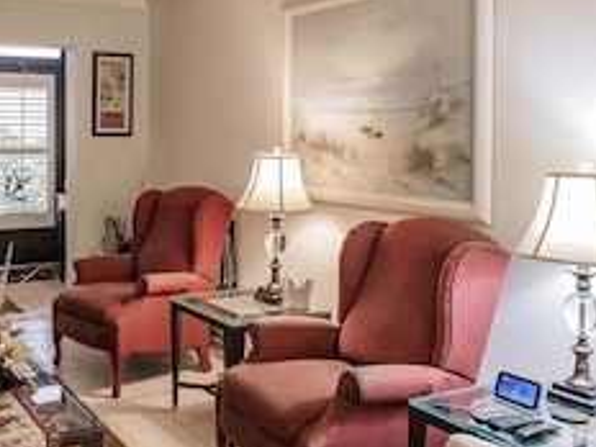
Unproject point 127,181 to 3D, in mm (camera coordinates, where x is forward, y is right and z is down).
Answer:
(5784, -1432, -353)

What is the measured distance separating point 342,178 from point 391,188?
329 millimetres

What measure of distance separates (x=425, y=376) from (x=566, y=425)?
0.44 metres

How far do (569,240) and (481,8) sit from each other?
3.67ft

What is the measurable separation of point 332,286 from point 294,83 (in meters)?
1.15

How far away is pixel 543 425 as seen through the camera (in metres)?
2.41

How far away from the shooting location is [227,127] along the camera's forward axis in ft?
15.7

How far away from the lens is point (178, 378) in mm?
3859

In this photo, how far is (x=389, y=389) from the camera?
2.58 meters

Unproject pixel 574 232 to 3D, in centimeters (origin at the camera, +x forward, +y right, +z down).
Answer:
(253, 84, 1)

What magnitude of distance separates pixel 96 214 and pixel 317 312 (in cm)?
258

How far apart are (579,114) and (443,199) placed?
0.70 meters

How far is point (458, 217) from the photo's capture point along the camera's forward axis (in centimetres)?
332

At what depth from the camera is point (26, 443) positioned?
217 cm

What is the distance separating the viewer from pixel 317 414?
2.64 m

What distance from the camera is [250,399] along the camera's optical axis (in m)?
2.77

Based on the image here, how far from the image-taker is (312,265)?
4.14 metres

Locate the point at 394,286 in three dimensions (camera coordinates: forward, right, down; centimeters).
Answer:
(307, 35, 24)
